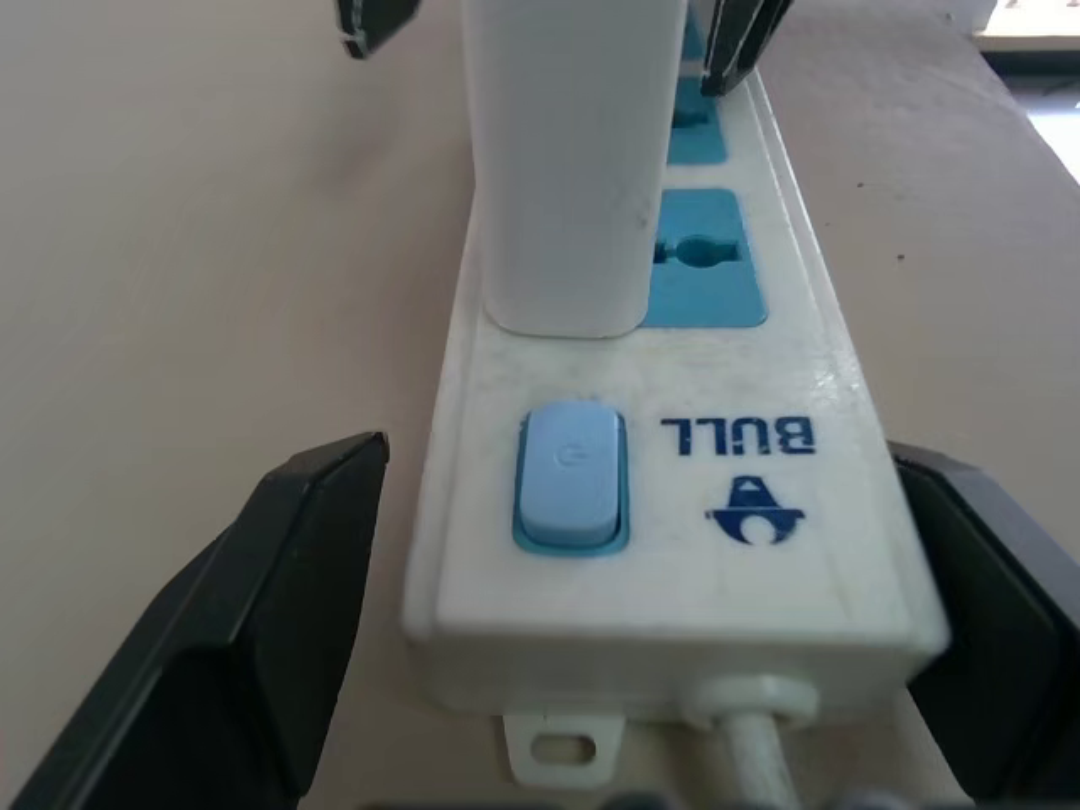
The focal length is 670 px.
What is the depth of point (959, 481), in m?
0.08
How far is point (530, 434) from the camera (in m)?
0.08
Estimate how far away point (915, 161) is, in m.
0.18
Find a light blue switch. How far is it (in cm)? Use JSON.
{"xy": [567, 496], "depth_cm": 7.4}
